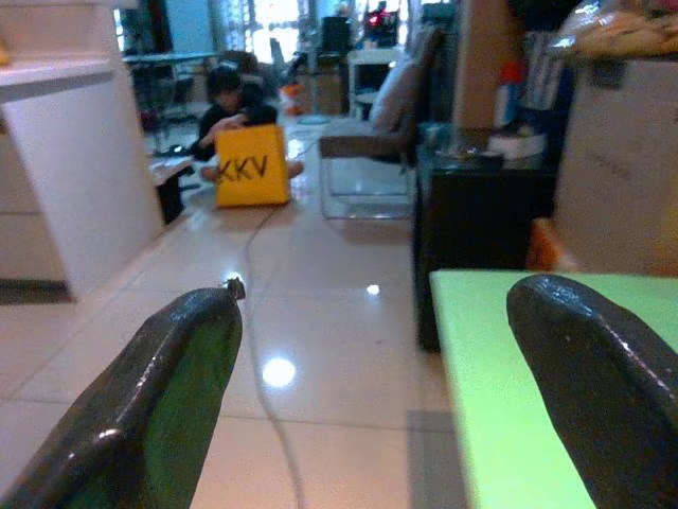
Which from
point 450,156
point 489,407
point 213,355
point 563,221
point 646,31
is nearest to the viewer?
point 213,355

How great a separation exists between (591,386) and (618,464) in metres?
0.012

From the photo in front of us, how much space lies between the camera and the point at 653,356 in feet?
0.217

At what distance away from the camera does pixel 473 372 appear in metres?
0.414

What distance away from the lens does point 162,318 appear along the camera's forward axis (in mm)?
78

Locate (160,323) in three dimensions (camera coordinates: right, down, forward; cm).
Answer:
(-3.2, 1.2, 7.6)

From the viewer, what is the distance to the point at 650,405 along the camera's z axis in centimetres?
6.1

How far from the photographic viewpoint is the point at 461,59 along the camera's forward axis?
1.159 metres

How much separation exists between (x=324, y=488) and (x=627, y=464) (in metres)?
0.911

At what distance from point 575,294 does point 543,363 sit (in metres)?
0.016

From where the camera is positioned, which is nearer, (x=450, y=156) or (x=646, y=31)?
(x=646, y=31)

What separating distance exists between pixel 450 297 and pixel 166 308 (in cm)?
47.9

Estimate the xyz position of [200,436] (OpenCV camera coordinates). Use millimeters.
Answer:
(-26, 33, 80)

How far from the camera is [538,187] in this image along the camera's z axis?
2.991ft

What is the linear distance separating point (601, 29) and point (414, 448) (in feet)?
2.777

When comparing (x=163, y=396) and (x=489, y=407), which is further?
(x=489, y=407)

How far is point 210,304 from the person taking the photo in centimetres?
8.6

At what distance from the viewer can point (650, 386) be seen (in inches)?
2.45

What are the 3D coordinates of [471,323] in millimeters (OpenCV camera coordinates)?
(145, 76, 481)

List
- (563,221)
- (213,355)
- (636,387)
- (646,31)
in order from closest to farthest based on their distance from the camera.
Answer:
1. (636,387)
2. (213,355)
3. (646,31)
4. (563,221)

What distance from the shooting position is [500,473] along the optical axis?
32.2 centimetres

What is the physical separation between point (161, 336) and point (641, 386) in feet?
0.248

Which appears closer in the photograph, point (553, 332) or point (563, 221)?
point (553, 332)
